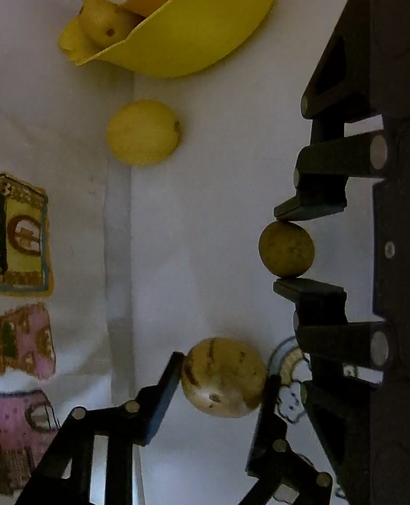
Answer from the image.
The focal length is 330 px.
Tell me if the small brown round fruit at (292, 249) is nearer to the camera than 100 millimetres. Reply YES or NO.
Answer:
NO
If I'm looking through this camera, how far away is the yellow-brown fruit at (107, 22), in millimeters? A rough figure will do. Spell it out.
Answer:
Two hundred twenty-nine millimetres
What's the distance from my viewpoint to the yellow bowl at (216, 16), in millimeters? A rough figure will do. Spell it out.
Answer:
One hundred ninety-two millimetres
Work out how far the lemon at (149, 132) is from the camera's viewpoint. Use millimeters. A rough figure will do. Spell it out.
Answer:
Two hundred forty-five millimetres
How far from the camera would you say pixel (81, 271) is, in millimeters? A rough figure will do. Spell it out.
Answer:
Two hundred thirty-six millimetres
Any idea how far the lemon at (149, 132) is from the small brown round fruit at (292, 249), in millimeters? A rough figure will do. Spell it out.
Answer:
One hundred sixty-one millimetres
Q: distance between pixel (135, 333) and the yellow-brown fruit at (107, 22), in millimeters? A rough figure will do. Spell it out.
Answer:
Two hundred sixty-seven millimetres
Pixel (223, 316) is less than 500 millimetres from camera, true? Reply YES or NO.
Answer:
YES
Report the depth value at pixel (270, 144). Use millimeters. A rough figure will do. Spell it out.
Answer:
Two hundred seventeen millimetres
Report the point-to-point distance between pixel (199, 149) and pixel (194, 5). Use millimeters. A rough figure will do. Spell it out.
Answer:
One hundred fifteen millimetres
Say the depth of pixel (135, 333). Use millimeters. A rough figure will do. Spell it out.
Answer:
Two hundred sixty-five millimetres
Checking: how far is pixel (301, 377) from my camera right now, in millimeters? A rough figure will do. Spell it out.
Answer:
One hundred seventy-nine millimetres
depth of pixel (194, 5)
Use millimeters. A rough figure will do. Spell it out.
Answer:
One hundred seventy-two millimetres
